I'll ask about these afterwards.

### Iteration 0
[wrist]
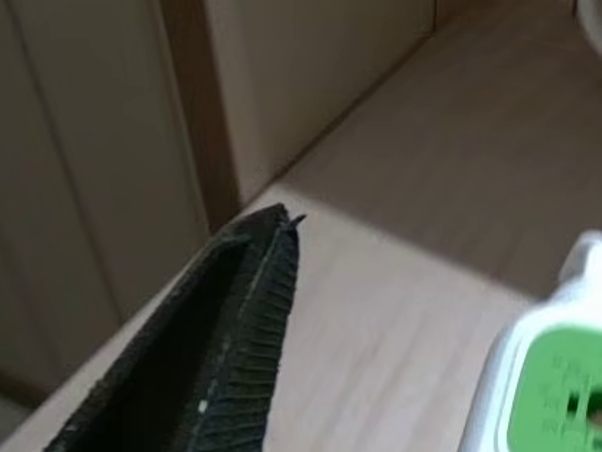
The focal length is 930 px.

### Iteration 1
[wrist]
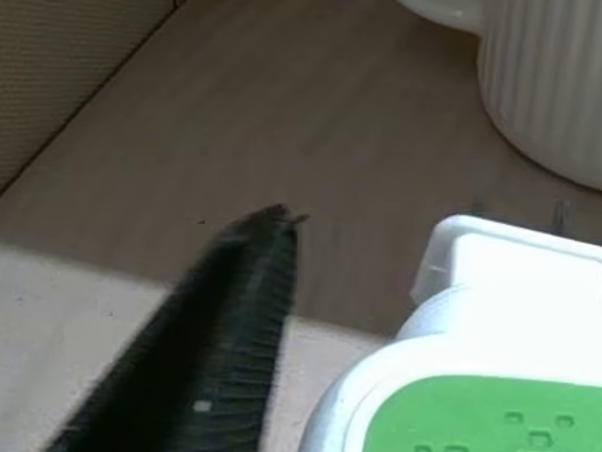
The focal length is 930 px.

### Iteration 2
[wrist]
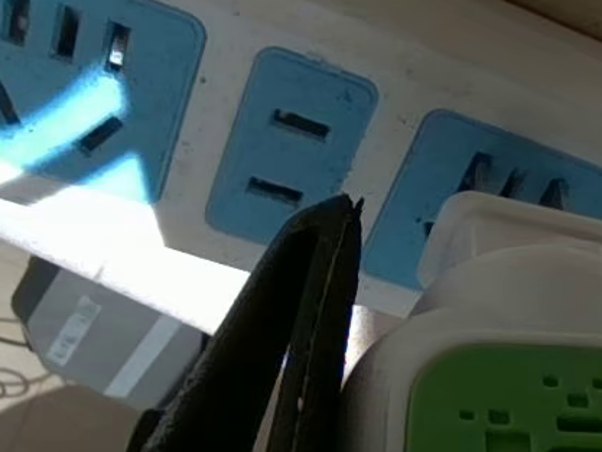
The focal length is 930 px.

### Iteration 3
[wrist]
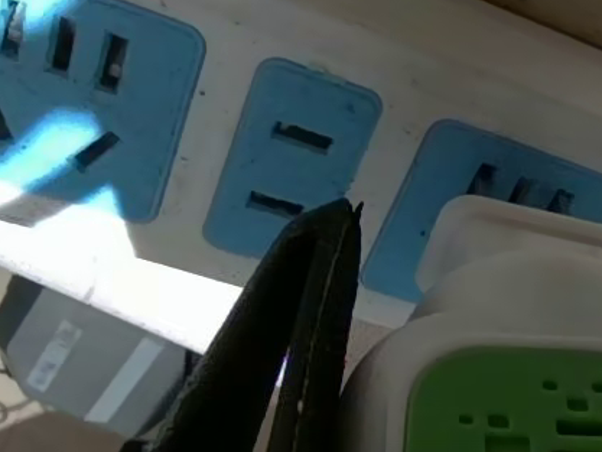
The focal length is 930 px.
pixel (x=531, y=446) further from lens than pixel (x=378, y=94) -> No.
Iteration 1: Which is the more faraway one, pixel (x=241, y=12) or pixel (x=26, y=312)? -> Pixel (x=241, y=12).
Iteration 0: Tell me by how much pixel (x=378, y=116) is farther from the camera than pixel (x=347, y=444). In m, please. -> 0.080 m.
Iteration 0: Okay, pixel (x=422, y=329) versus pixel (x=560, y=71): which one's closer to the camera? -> Pixel (x=422, y=329).
